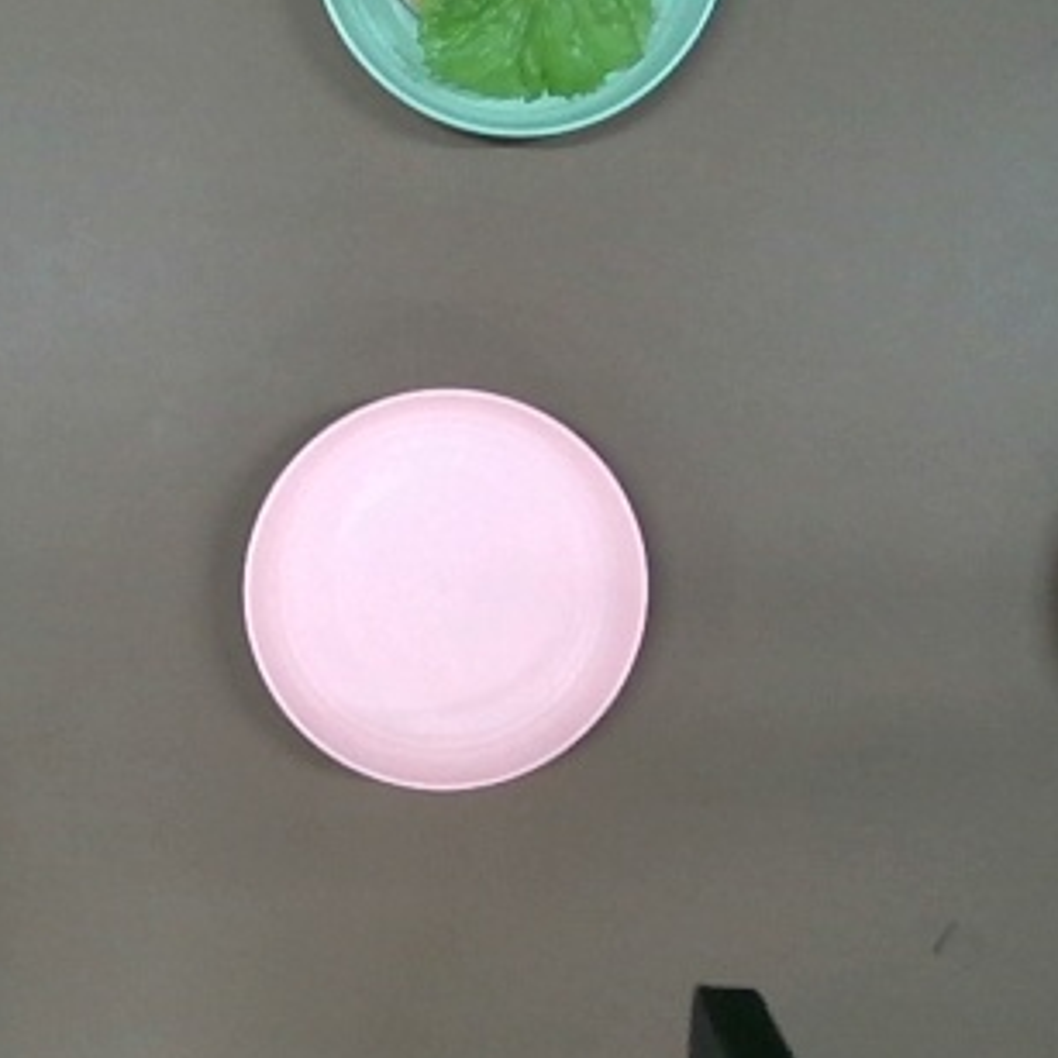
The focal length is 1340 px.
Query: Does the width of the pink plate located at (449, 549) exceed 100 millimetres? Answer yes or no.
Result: Yes
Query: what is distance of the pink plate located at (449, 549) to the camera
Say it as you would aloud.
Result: Six hundred seventy-seven millimetres
